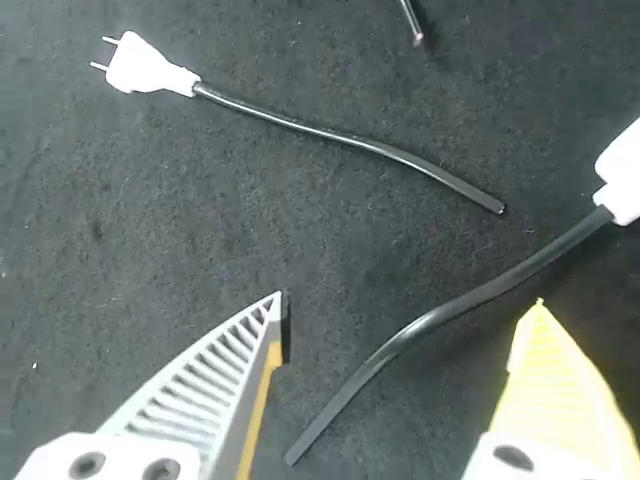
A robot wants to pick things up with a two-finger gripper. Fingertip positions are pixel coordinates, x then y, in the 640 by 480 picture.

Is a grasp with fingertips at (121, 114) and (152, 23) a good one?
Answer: Yes

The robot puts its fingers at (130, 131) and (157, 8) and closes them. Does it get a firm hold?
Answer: Yes

